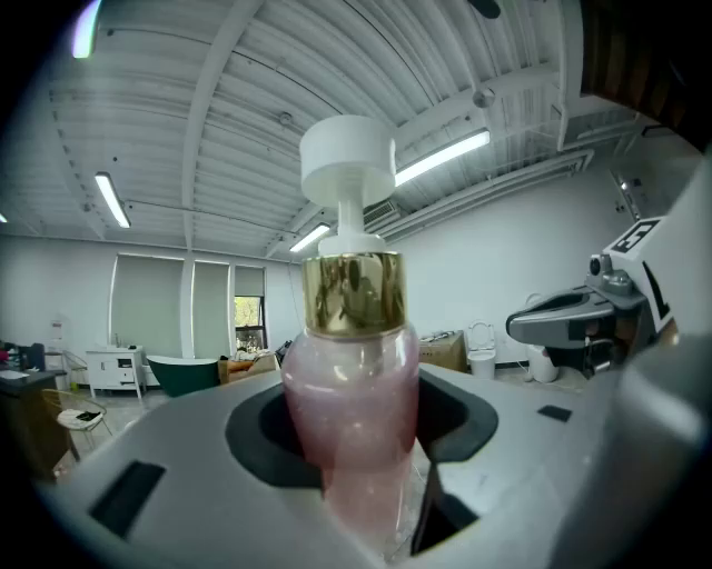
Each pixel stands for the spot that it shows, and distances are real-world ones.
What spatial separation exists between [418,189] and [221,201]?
293.4cm

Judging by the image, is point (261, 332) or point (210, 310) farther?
point (261, 332)

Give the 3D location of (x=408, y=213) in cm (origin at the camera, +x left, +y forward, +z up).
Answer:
(-91.1, 291.7, 127.7)

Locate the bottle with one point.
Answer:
(350, 423)

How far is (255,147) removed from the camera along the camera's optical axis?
1282 mm

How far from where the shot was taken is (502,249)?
77.91 inches

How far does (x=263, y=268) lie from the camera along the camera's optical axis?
151.41 inches

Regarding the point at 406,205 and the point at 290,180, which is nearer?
the point at 290,180

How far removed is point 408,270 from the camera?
9.770 ft

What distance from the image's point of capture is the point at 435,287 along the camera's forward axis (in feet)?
8.649

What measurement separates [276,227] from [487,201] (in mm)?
3634

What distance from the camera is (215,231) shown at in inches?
97.81

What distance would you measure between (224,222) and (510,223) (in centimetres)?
456.1

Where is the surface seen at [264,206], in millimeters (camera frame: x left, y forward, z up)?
(1449, 2221, 1166)

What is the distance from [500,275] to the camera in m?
1.994

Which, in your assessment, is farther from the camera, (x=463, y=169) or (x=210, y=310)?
(x=210, y=310)

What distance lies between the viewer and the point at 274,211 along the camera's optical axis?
94.71 inches

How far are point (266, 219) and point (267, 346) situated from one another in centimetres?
281.2
